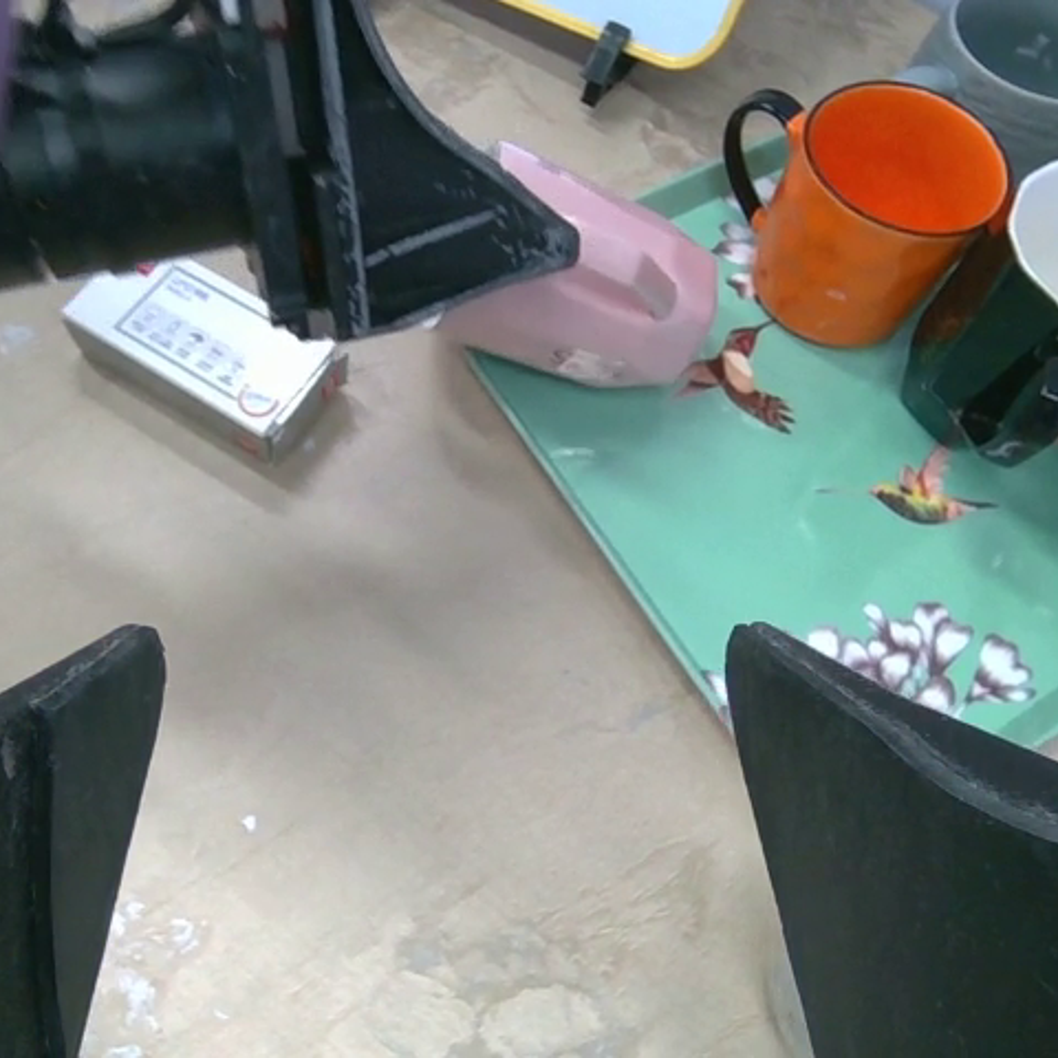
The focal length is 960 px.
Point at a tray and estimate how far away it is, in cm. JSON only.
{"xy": [970, 607], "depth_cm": 41.4}
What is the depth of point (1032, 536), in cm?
42.9
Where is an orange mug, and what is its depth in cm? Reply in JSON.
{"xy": [893, 186], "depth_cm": 44.0}
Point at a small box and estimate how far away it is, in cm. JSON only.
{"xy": [166, 325], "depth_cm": 41.1}
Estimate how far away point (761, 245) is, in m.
0.457
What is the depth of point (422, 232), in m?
0.277
